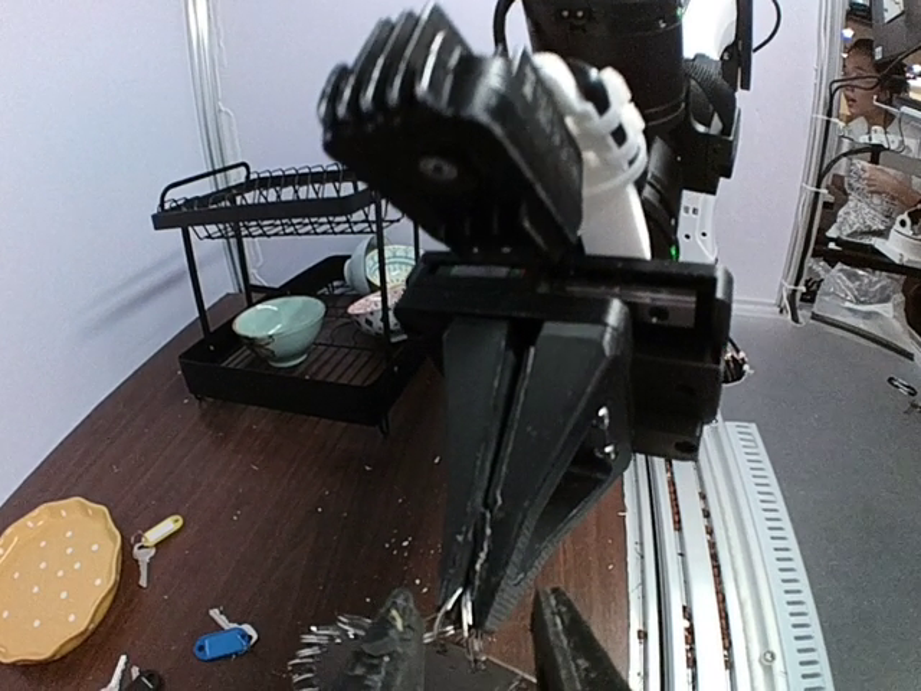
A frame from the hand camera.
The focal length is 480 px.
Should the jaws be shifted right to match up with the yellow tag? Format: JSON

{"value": false}

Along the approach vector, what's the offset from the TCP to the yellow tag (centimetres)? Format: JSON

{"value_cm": 20.9}

